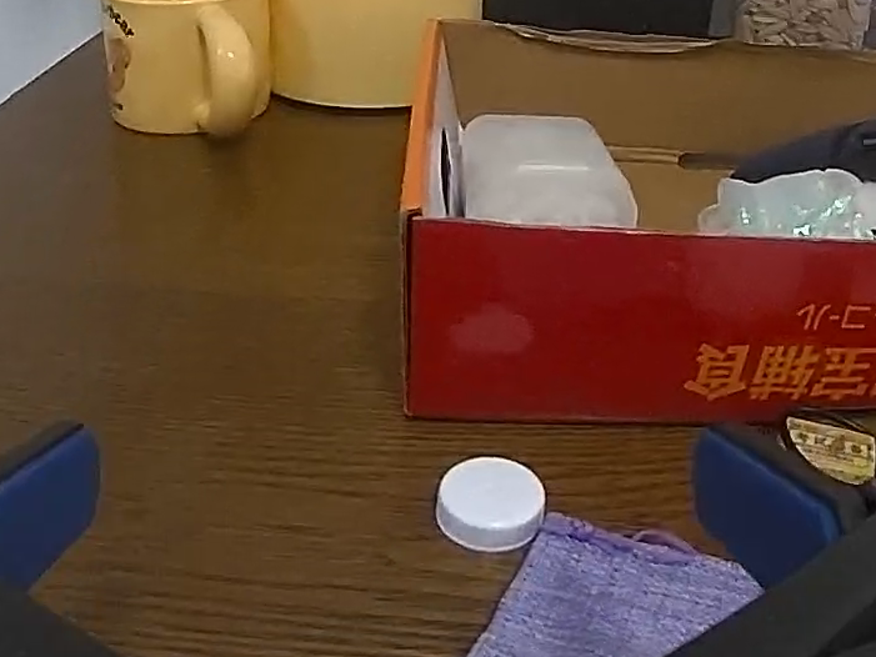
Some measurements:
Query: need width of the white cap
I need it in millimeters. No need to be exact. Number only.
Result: 30
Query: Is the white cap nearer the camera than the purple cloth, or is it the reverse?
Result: purple cloth
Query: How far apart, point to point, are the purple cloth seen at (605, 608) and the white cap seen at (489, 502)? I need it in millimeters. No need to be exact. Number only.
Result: 46
